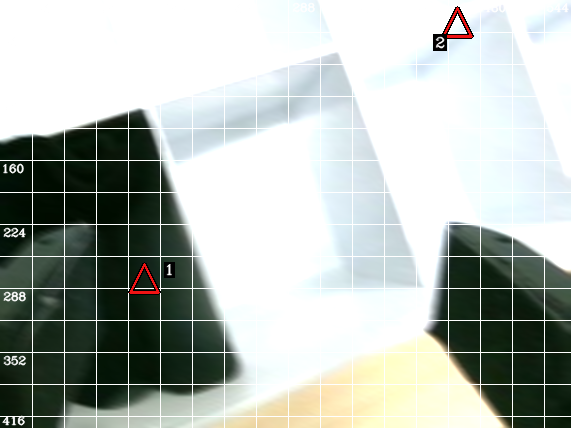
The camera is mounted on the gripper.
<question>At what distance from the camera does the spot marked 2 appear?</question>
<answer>18.1 cm.</answer>
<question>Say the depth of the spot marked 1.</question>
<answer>13.3 cm.</answer>
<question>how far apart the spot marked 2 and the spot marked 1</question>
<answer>13.4 cm.</answer>
